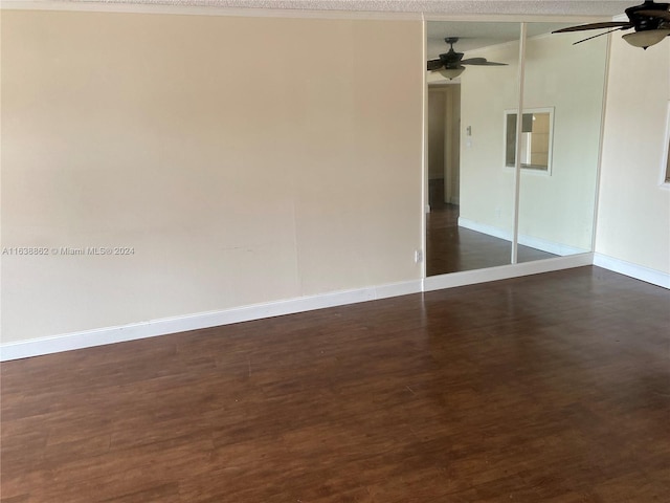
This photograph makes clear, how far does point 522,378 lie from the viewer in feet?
9.86

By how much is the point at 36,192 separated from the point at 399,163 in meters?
2.79

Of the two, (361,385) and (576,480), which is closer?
(576,480)

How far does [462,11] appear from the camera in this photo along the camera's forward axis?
4.04 meters

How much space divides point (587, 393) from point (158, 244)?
303 centimetres

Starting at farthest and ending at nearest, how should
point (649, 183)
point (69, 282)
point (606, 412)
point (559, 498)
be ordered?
point (649, 183) > point (69, 282) > point (606, 412) > point (559, 498)

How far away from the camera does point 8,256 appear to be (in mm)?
3365

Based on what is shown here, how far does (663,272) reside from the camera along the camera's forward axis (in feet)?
14.6

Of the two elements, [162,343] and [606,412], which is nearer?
[606,412]

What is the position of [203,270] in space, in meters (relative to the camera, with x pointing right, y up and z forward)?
(-1.03, -0.15, 3.85)

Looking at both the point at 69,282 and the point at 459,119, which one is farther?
the point at 459,119

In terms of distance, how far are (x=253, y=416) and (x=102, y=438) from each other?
0.79 metres

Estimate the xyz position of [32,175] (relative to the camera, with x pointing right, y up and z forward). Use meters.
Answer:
(-2.03, 0.51, 3.31)

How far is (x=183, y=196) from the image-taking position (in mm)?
3688

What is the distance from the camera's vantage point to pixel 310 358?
11.1 feet

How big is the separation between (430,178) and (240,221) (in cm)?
178

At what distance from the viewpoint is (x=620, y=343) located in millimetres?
3420

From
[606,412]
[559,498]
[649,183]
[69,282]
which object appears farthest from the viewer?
[649,183]

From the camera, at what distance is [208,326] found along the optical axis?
3951 millimetres

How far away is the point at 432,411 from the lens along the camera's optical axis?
2.71m

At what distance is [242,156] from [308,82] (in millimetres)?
785

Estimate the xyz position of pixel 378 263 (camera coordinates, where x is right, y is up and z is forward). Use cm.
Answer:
(39, -11, 438)

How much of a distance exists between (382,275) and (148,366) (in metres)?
2.09
